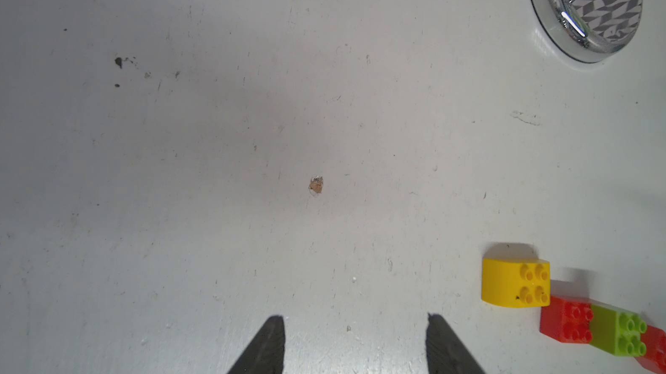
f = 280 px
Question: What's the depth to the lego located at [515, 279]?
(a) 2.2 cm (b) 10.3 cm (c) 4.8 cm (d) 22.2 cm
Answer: (d)

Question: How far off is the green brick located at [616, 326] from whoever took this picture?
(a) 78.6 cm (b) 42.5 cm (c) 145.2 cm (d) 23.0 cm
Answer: (d)

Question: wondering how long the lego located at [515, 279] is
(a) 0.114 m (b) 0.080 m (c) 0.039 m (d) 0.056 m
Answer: (d)

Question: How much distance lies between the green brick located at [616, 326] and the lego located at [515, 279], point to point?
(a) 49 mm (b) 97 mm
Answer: (b)

